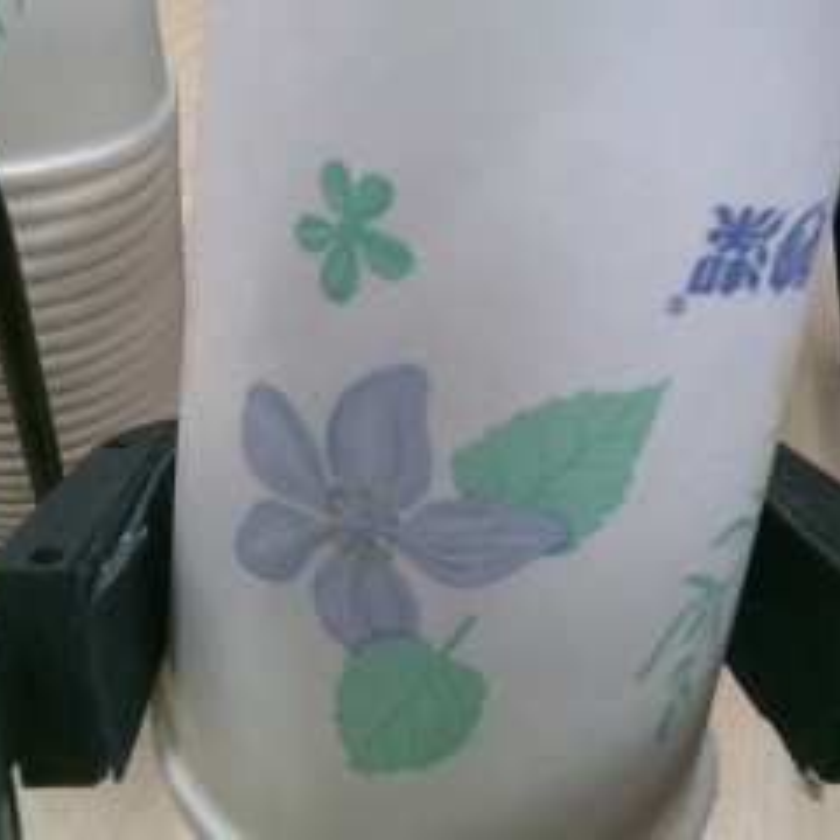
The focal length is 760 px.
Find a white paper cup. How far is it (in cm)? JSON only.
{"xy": [491, 351], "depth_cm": 5.1}
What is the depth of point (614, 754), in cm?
6.1
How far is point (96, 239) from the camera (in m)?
0.129
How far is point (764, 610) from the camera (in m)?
0.072
